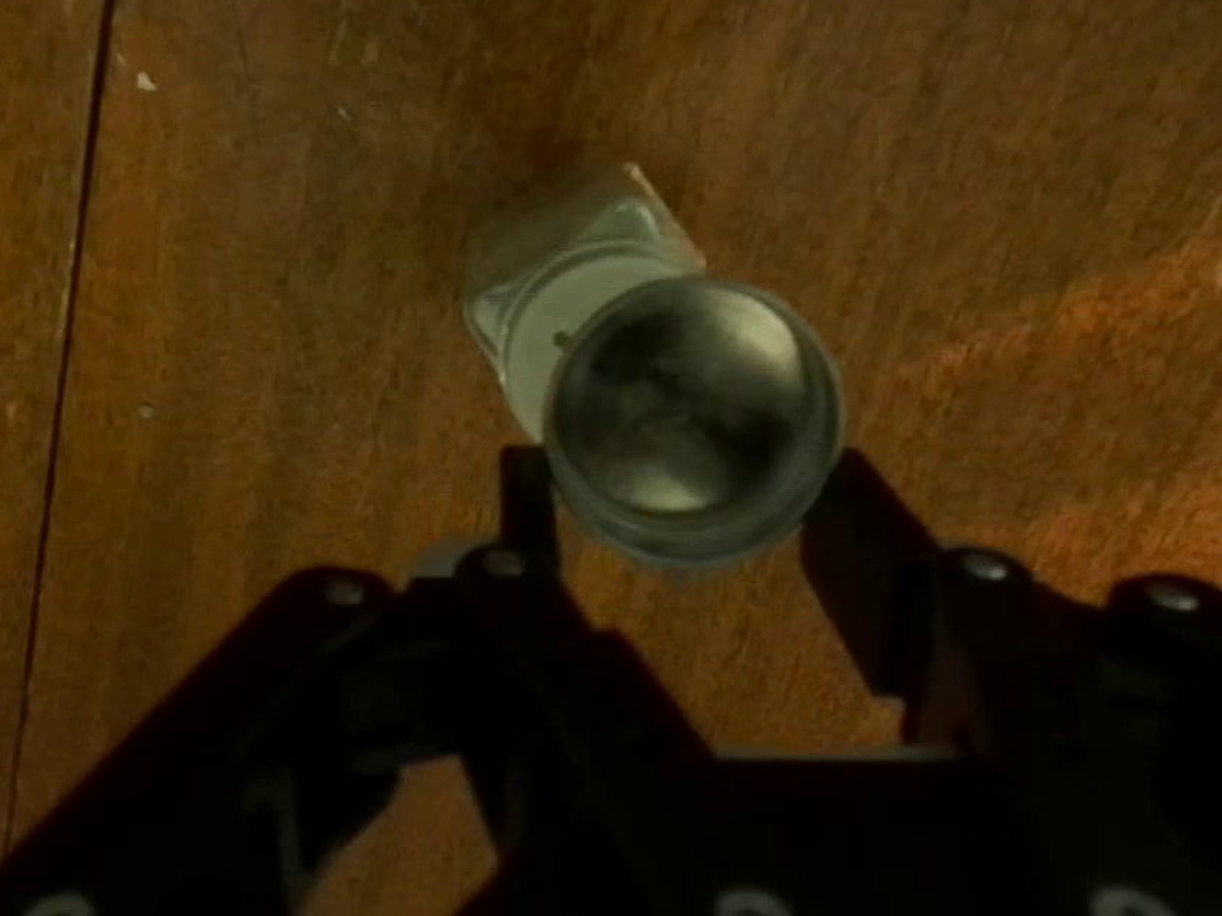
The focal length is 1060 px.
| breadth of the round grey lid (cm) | 4 |
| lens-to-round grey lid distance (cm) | 16 |
